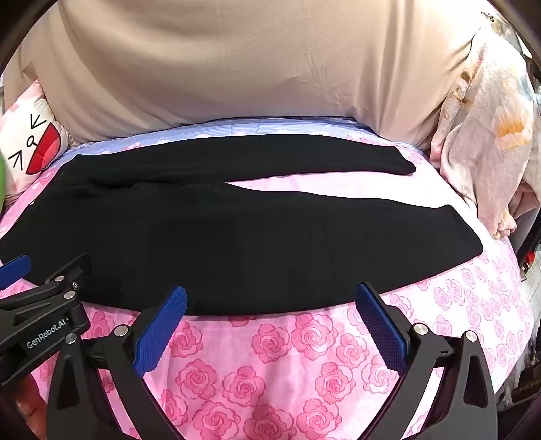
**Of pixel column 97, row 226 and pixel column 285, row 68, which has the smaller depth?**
pixel column 97, row 226

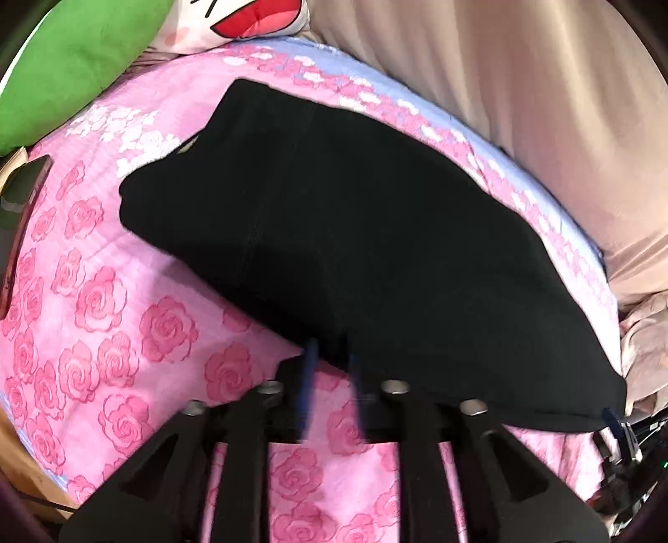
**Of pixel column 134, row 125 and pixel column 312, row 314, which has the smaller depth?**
pixel column 312, row 314

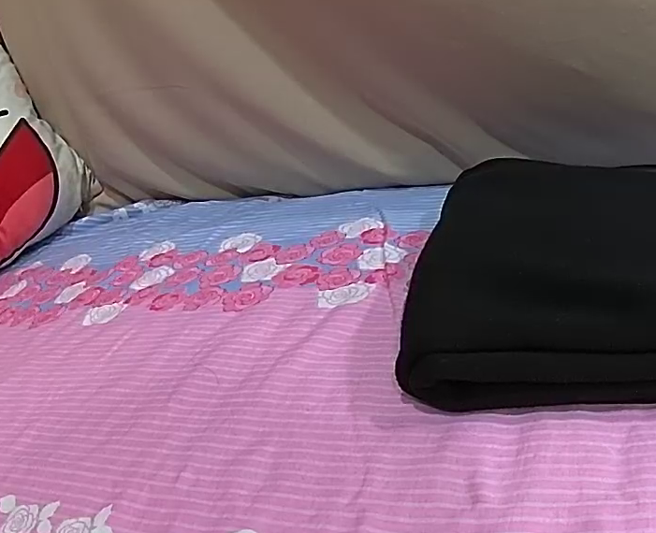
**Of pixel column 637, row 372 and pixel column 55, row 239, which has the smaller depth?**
pixel column 637, row 372

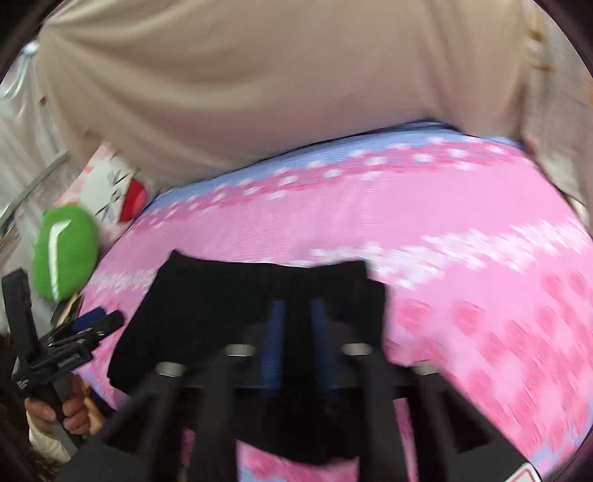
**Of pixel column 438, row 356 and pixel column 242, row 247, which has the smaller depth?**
pixel column 438, row 356

